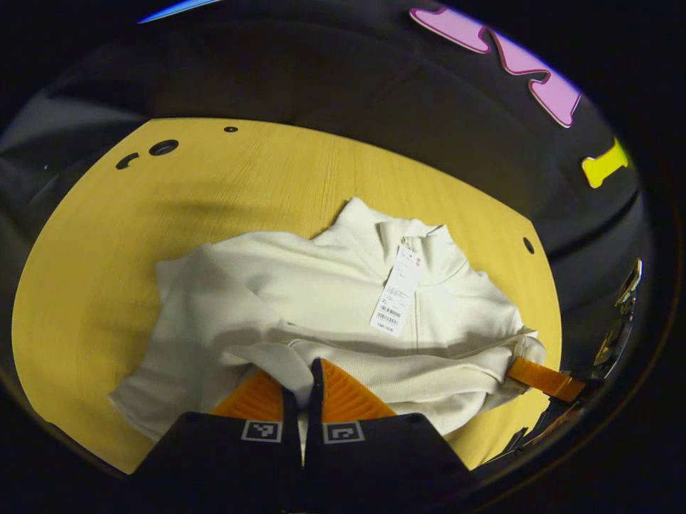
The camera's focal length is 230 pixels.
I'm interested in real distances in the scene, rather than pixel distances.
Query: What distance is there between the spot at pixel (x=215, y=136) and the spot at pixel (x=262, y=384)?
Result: approximately 16.1 inches
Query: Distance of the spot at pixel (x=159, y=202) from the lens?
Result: approximately 8.3 inches
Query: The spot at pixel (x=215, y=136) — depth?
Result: approximately 11.6 inches
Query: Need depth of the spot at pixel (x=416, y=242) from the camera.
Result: approximately 11.5 inches
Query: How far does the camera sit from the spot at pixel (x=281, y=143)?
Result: approximately 12.9 inches
